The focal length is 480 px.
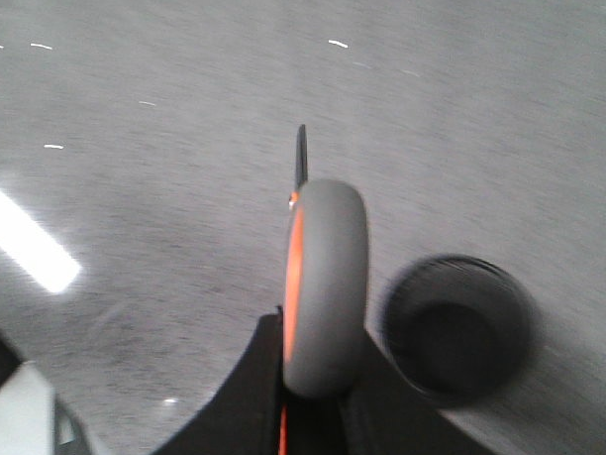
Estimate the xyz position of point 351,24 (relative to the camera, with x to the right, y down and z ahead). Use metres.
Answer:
(0.053, -0.226, 0.536)

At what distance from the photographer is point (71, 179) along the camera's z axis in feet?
1.730

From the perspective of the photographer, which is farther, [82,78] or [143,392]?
[82,78]

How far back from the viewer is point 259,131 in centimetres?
49.9

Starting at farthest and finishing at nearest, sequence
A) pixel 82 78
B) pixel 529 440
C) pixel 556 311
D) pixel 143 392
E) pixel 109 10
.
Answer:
pixel 109 10, pixel 82 78, pixel 143 392, pixel 556 311, pixel 529 440

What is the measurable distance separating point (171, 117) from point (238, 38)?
12.6 centimetres

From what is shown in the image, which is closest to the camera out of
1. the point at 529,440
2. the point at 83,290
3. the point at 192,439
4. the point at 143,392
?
the point at 192,439

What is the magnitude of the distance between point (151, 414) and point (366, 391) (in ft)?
1.204

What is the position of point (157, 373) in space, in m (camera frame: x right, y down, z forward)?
(-0.121, 0.122, 0.412)

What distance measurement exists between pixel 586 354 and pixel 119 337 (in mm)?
374

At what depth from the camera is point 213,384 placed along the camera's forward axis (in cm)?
39.8

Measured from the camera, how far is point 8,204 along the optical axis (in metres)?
0.533

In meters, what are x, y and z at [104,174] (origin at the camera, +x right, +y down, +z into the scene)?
(-0.211, -0.056, 0.520)

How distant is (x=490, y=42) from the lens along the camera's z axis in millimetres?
482

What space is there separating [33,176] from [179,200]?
7.33 inches

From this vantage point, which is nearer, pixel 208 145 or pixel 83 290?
pixel 83 290

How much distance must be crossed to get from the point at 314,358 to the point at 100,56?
2.062 feet

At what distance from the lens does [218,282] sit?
436 millimetres

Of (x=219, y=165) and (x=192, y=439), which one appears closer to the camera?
(x=192, y=439)

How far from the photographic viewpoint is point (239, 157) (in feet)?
1.610

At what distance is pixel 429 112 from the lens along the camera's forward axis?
46.2 centimetres

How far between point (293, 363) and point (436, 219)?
35.6 cm

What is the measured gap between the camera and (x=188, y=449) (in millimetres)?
65
